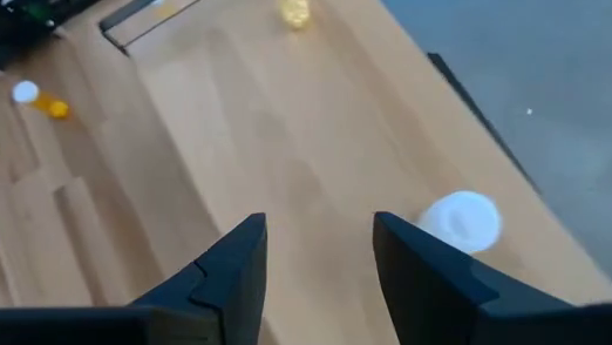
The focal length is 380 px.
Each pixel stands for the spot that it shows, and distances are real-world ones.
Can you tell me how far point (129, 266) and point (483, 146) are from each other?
38.2 centimetres

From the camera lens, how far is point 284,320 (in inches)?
9.98

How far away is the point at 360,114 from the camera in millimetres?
284

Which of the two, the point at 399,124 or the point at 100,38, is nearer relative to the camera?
the point at 399,124

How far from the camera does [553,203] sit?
1.186m

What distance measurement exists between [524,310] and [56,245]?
20.06 inches

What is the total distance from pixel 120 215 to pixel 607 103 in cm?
146.7

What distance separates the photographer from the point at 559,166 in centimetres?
121.3

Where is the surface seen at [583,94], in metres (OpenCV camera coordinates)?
(0.907, -0.256, 1.262)

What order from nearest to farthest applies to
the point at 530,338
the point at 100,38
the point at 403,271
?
1. the point at 530,338
2. the point at 403,271
3. the point at 100,38

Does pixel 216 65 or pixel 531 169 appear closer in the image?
pixel 216 65

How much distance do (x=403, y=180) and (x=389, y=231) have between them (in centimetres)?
18.5

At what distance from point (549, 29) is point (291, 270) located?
4.851 feet

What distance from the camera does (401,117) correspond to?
11.02 inches

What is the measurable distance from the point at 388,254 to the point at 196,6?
0.993ft

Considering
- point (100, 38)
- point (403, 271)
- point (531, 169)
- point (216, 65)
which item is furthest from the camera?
point (531, 169)

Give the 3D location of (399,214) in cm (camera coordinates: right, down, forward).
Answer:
(6.4, 2.8, 26.5)

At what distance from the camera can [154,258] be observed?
42.4cm

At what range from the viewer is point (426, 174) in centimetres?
26.9

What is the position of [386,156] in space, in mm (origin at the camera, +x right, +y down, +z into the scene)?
(57, -12, 275)

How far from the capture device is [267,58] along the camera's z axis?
0.303 metres

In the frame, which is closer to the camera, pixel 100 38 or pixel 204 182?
pixel 204 182

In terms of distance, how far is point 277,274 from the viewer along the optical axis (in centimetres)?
26.1
